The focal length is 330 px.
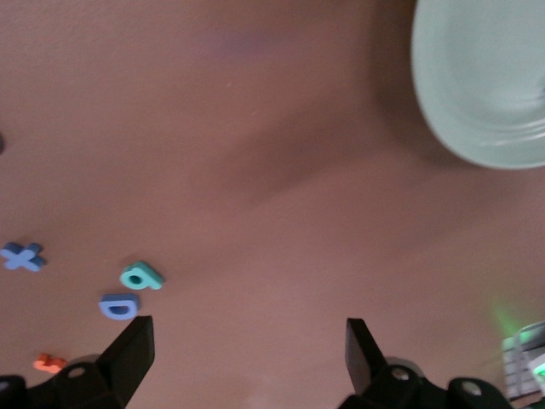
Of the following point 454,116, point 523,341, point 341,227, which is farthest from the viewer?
point 523,341

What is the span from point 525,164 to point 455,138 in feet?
0.179

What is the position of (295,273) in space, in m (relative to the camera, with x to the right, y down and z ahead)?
(0.019, 0.064, 0.308)

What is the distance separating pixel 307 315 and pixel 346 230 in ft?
0.389

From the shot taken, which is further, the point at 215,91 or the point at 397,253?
the point at 397,253

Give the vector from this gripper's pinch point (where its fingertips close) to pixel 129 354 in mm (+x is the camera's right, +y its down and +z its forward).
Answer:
(-44, -3, -39)

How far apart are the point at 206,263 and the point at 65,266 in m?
0.118

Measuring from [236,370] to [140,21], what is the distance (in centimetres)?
37.3

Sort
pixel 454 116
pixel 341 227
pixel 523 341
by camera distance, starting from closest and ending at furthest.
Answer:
pixel 454 116 < pixel 341 227 < pixel 523 341

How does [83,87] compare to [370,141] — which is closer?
[83,87]

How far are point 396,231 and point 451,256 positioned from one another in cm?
7.4

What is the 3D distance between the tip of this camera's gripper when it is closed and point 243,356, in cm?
24.8

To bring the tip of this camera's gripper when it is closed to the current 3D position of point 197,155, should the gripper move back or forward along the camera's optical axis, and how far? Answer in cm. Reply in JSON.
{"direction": "forward", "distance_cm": 6.5}

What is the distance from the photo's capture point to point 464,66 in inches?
7.97

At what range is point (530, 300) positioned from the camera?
37.0cm

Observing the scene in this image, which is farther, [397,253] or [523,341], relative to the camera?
[523,341]

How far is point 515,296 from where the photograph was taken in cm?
36.4

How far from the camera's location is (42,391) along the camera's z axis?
103 millimetres

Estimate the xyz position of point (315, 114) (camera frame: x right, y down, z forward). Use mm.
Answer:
(27, -60, 218)

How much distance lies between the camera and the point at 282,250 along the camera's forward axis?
0.947 ft

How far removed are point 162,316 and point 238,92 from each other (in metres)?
0.235

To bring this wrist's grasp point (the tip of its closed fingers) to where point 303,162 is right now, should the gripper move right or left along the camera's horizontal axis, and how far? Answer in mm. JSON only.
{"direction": "right", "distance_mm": 32}

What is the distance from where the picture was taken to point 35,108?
0.199 m

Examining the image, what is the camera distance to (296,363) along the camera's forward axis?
402mm

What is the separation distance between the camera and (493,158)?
22.5 cm

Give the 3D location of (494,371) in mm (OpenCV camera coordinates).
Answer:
(313, 235, 465)

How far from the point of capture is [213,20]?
0.592ft
